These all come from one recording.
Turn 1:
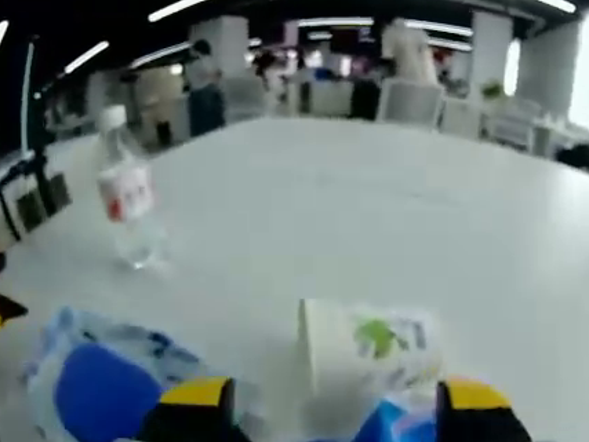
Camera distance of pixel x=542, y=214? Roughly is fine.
Somewhere near 373mm.
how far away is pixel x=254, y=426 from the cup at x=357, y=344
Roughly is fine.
87mm or so.
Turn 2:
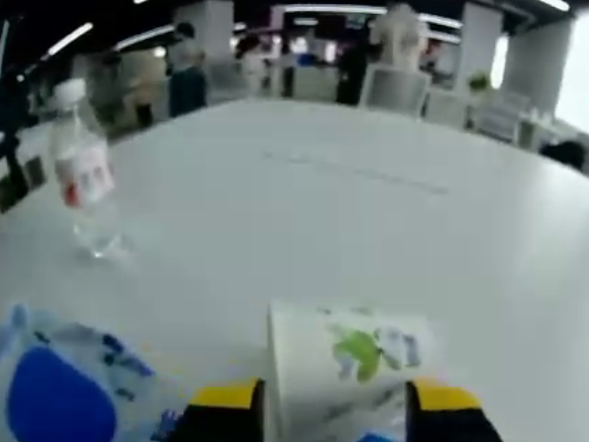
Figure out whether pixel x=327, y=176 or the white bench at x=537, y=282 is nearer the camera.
Pretty sure it's the white bench at x=537, y=282.
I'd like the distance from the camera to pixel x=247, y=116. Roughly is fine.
779mm from the camera.
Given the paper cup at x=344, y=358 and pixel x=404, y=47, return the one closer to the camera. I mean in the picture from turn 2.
The nearer one is the paper cup at x=344, y=358.
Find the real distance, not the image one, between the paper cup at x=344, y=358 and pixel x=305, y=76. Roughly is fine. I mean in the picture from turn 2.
Roughly 5048mm.
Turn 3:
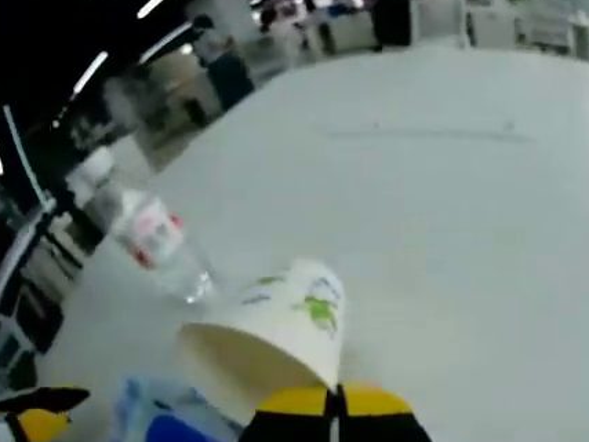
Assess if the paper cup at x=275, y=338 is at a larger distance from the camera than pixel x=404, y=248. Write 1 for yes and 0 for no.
0
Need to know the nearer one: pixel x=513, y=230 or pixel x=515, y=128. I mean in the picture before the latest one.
Going with pixel x=513, y=230.
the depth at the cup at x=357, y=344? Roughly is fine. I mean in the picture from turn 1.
Depth: 137mm.
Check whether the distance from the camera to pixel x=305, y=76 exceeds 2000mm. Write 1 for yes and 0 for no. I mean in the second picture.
1
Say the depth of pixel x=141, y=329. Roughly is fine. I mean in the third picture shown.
The camera is 289mm from pixel x=141, y=329.
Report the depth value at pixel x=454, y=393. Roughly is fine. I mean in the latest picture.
Depth: 135mm.
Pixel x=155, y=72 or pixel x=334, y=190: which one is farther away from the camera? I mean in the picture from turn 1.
Pixel x=155, y=72 is deeper.
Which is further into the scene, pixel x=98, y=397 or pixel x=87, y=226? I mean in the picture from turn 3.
Pixel x=87, y=226 sits farther back.
